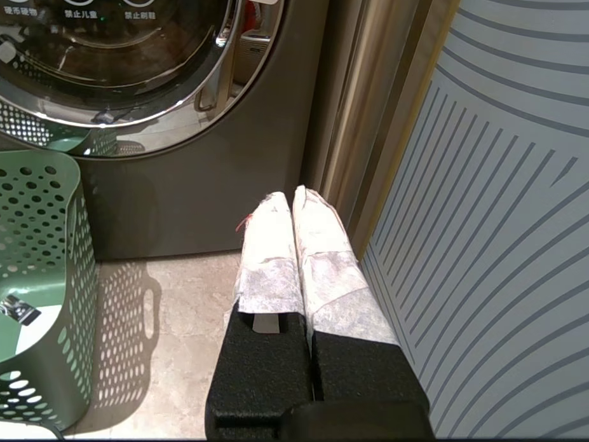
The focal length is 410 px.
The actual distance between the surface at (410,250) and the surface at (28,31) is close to 22 inches.
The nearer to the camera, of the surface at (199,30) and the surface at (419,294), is the surface at (419,294).
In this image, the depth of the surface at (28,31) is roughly 20 inches.
